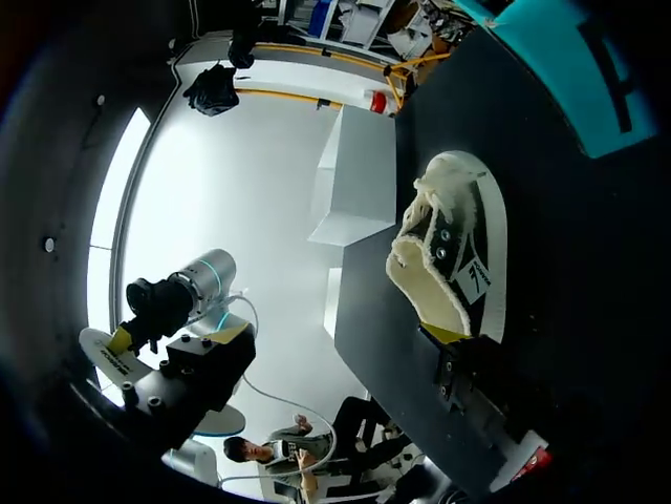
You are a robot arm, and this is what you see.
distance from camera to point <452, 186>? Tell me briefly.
195 millimetres, roughly.

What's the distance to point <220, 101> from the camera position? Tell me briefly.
1022 millimetres from the camera.

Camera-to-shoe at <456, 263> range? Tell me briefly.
The camera is 173 millimetres from the shoe at <456, 263>.

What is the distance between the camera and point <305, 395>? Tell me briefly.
Close to 1516 millimetres.

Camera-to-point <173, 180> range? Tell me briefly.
That's 1429 millimetres.

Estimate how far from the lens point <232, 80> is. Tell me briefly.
Roughly 974 millimetres.

